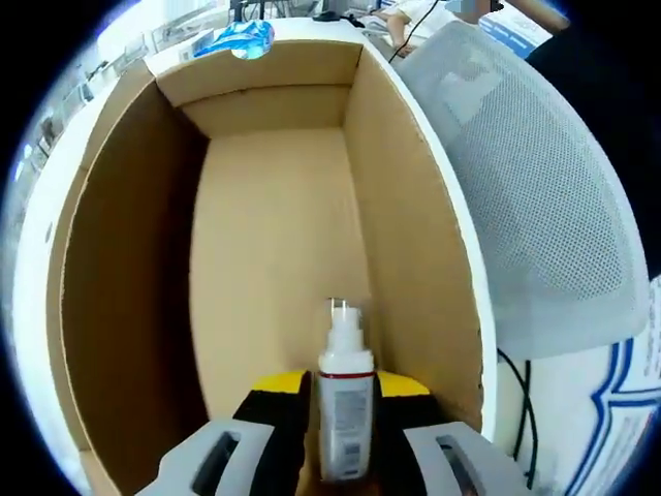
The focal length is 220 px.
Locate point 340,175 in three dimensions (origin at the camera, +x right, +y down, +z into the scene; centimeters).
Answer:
(-0.1, -7.5, 16.0)

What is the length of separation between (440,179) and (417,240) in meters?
0.027

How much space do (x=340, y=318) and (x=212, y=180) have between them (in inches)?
5.69

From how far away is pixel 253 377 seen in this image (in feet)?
0.385

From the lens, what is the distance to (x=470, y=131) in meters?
0.184

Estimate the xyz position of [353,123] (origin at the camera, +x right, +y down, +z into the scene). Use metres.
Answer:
(0.009, -0.112, 0.139)

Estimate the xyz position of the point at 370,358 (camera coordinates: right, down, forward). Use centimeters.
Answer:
(1.4, 4.3, 10.1)

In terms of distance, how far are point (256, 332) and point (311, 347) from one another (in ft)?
0.116

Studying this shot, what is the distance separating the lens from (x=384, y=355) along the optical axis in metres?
0.126

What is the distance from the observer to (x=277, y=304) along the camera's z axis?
13.0 cm

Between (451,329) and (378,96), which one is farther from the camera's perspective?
(378,96)

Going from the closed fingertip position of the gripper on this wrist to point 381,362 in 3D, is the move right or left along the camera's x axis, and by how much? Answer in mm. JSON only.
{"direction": "right", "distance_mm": 28}

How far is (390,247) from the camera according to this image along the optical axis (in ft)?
0.354

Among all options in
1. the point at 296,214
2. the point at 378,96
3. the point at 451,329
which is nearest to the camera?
the point at 451,329

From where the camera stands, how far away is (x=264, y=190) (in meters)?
0.146

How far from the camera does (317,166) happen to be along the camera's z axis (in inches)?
6.23

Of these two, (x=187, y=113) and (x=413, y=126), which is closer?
(x=413, y=126)

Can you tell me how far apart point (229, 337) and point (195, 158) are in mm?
152

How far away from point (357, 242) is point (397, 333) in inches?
2.71

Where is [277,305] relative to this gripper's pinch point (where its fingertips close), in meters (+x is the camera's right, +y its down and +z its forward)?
(-0.038, -0.029, 0.006)

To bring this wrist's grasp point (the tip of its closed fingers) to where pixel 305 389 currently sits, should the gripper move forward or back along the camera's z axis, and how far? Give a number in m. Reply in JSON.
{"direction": "back", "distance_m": 0.030}

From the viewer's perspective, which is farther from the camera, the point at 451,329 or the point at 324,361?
the point at 324,361

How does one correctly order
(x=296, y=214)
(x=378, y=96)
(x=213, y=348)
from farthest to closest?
(x=296, y=214) > (x=213, y=348) > (x=378, y=96)

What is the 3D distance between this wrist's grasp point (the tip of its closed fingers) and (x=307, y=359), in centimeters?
1.9

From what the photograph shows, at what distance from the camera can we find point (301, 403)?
79 mm

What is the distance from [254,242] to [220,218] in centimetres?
3.4

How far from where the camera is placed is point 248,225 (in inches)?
5.43
